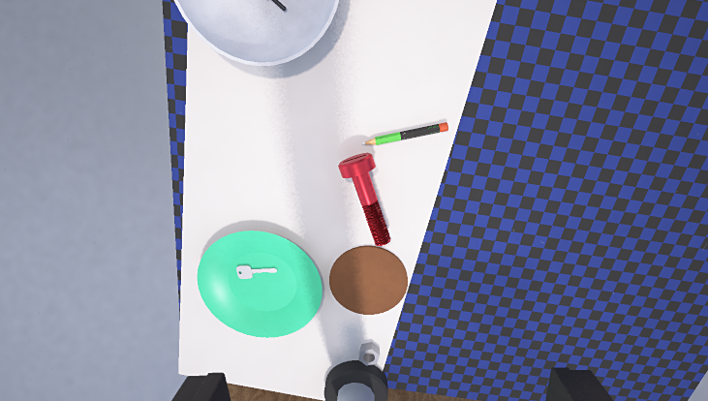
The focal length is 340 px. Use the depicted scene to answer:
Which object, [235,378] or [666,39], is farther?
[235,378]

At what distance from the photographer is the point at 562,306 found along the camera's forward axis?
0.42 meters

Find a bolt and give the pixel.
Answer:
[366, 194]

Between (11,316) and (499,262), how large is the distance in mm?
1913

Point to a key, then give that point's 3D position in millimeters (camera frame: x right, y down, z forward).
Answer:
(250, 270), at (-127, 87, 423)

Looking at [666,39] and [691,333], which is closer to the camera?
[666,39]

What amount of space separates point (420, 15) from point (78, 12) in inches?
46.04

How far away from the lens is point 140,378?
1.50 metres

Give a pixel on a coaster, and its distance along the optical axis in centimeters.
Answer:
(368, 280), 41.9 centimeters

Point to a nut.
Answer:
(369, 357)

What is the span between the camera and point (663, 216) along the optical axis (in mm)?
370

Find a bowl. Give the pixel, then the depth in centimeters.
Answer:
[256, 16], 33.1 centimeters

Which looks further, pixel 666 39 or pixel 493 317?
pixel 493 317

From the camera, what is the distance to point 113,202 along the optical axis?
1.23m

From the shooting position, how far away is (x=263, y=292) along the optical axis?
1.430 feet

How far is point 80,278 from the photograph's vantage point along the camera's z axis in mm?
1346

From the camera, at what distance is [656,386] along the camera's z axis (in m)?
0.45

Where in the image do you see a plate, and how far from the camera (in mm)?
[262,293], 436 mm

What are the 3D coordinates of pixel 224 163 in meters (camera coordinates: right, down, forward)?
(-0.144, -0.041, 0.386)

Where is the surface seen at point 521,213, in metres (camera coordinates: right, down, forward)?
(0.196, 0.015, 0.381)

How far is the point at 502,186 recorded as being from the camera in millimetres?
372

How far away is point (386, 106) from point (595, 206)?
0.27m

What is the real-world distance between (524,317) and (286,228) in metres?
0.33
